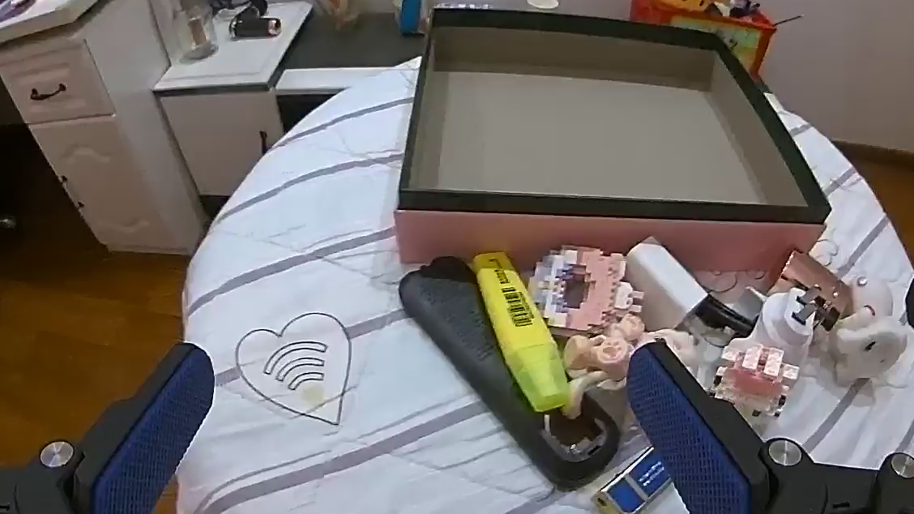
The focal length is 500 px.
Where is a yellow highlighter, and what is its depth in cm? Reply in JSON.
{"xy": [529, 348], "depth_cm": 22.5}
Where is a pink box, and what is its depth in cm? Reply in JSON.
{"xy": [551, 128], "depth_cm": 38.2}
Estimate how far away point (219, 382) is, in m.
0.24
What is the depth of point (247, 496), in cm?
20.3
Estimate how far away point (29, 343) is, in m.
1.02
